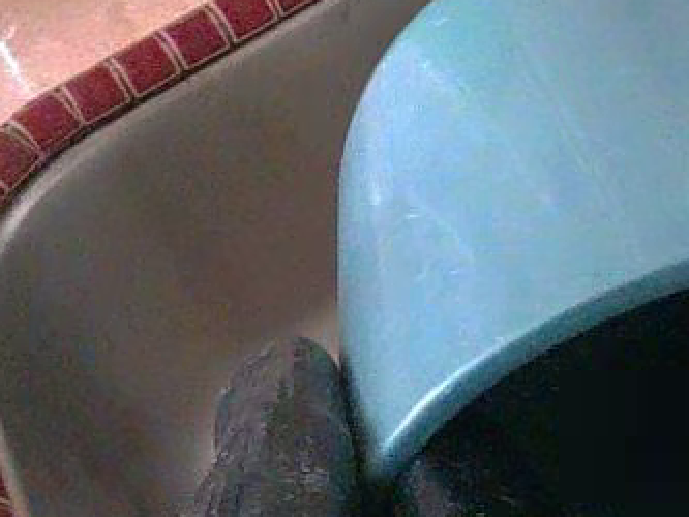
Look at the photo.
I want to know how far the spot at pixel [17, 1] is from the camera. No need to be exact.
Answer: The camera is 32 centimeters from the spot at pixel [17, 1].
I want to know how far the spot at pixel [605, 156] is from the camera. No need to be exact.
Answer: The camera is 7 centimeters from the spot at pixel [605, 156].
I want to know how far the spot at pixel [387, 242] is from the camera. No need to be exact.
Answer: The camera is 8 centimeters from the spot at pixel [387, 242].
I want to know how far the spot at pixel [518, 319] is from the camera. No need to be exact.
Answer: The camera is 6 centimeters from the spot at pixel [518, 319].
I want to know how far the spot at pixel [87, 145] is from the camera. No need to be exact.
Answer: The camera is 26 centimeters from the spot at pixel [87, 145].
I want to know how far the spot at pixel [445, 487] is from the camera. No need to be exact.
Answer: The camera is 6 centimeters from the spot at pixel [445, 487].
